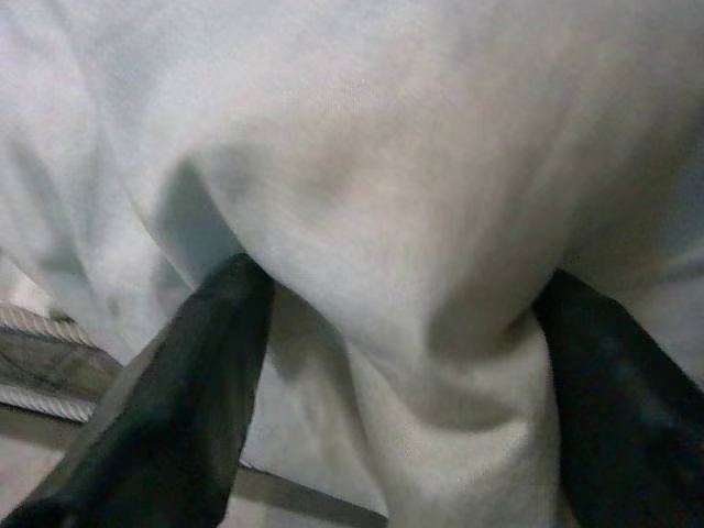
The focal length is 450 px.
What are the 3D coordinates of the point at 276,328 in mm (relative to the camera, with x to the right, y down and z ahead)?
(-18, 16, 103)

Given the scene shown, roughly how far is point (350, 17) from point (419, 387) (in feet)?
0.190

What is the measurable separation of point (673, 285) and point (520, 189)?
0.049 meters

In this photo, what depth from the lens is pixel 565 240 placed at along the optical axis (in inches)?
2.82

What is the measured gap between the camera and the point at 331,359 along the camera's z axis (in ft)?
0.348

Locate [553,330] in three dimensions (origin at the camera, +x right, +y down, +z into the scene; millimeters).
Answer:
(35, 13, 78)

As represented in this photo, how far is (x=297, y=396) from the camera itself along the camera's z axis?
113mm

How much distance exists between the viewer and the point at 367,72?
6.4cm

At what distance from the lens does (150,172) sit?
0.078 metres

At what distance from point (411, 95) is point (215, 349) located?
4.6cm

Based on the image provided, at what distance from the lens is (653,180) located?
70mm

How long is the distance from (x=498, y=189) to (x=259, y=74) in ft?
0.132

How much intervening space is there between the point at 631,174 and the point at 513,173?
2.2 centimetres

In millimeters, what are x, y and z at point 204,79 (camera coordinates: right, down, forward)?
(-25, -30, 74)

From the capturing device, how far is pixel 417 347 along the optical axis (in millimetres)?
67

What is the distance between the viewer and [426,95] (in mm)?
61

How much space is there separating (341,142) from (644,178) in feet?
0.154

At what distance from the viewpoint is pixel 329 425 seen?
0.114 meters
